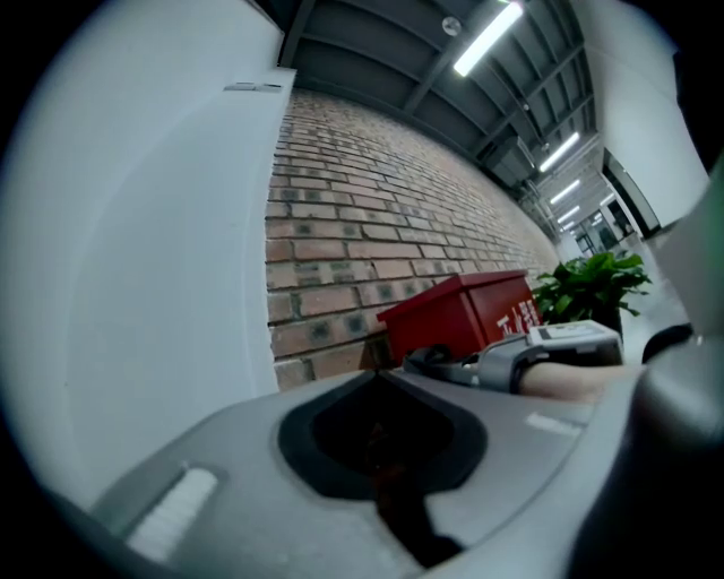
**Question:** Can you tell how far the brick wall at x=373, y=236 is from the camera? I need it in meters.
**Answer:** 0.452

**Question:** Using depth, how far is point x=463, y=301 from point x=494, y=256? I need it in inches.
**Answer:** 34.0

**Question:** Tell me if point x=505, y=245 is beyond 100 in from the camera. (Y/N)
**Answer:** N

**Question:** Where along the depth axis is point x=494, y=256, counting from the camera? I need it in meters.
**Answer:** 0.797

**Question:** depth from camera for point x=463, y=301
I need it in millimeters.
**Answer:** 185

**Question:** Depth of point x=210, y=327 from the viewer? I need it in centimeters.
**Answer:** 12.4

